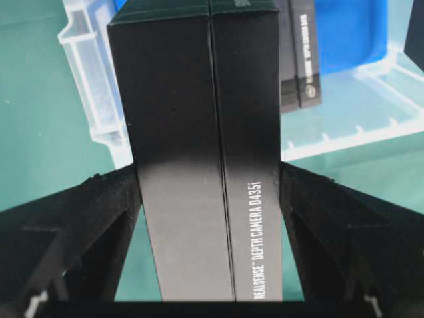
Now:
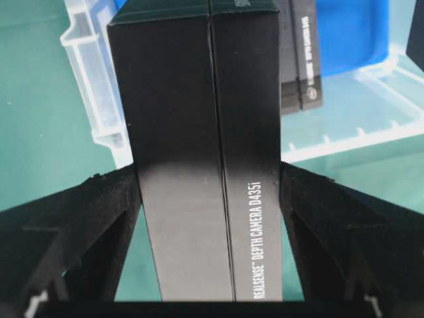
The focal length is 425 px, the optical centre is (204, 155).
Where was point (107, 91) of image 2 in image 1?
[105, 90]
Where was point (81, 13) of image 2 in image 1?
[78, 11]
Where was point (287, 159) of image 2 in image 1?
[286, 159]
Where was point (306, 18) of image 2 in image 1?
[304, 16]
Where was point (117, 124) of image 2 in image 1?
[115, 122]
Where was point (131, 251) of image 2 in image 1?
[131, 250]
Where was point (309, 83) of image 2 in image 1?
[308, 81]
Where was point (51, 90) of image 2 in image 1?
[50, 89]
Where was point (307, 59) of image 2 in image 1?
[306, 56]
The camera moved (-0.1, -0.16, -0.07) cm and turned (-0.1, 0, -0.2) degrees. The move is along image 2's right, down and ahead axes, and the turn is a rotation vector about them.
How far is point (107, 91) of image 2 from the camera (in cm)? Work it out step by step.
In image 1: (105, 90)
Lens distortion: small
With the camera's turn undone = (105, 90) rotated by (0.1, 0, 0.2) degrees = (105, 89)
Disparity in x = 105 − 107 = -2 px, too small to triangulate
Depth ≈ 30.9 cm
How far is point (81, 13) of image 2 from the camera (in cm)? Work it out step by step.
In image 1: (78, 11)
Lens distortion: small
With the camera's turn undone = (78, 11) rotated by (0.1, 0, 0.2) degrees = (78, 10)
Disparity in x = 78 − 81 = -3 px, too small to triangulate
Depth ≈ 28.5 cm
